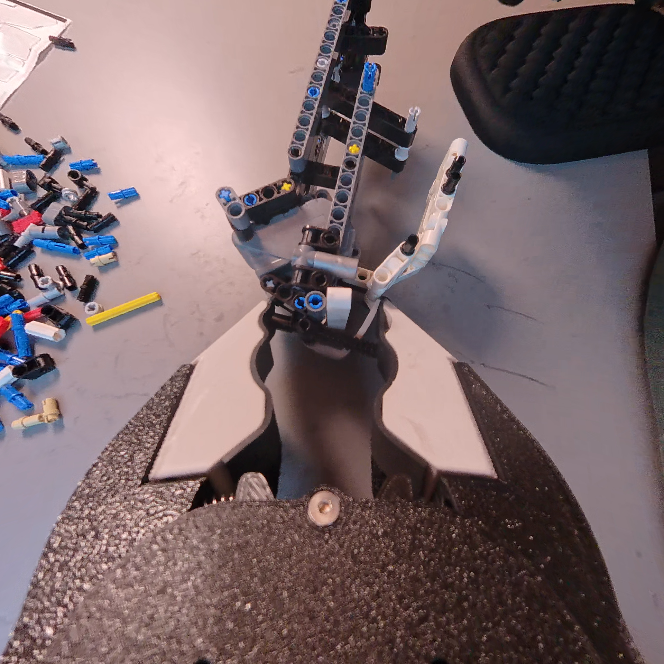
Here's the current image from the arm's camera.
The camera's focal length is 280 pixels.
Find which of the spot at pixel 302,279 and the spot at pixel 663,526 lies farther from the camera. Reply in plain English.
When the spot at pixel 302,279 and the spot at pixel 663,526 are compared by camera distance, the farther is the spot at pixel 663,526.

Determine whether the spot at pixel 592,462 or the spot at pixel 303,178 is closer to the camera. Reply in plain English.
Comparing how far the spot at pixel 592,462 and the spot at pixel 303,178 are from the camera, the nearer is the spot at pixel 303,178.

Does the spot at pixel 179,19 or the spot at pixel 56,356 sit farther from the camera? Reply in plain English.
In this photo, of the spot at pixel 179,19 and the spot at pixel 56,356, the more distant one is the spot at pixel 179,19.

Compute the depth of the spot at pixel 6,623 in camera coordinates. I need it in cm. Reply in plain English.
In camera coordinates, the spot at pixel 6,623 has a depth of 12.0 cm.

Measure how far the spot at pixel 592,462 and the spot at pixel 6,623 are from each other. I need it in cm. Reply in plain English.
The spot at pixel 592,462 and the spot at pixel 6,623 are 28.4 cm apart.

